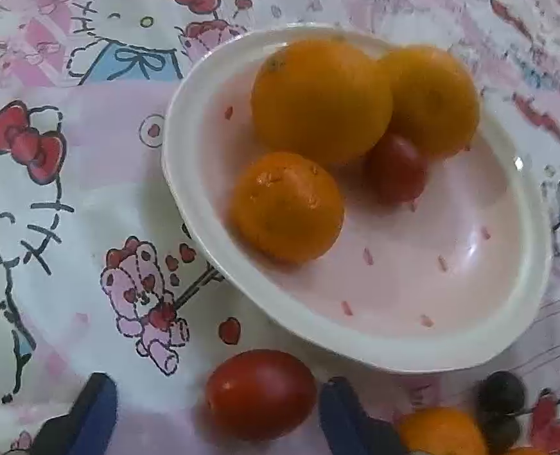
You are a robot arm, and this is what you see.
Tell me the distance from the viewpoint to pixel (x=453, y=9).
298 mm
Would pixel (x=124, y=402) be farther from the viewpoint than pixel (x=372, y=123)?
no
Please determine how far apart pixel (x=192, y=448) and pixel (x=183, y=17) are.
233 mm
Does pixel (x=126, y=65) or pixel (x=192, y=448) sit farther from the camera?
pixel (x=126, y=65)
Where along the depth axis is pixel (x=376, y=10), counting from the camera?
267 mm
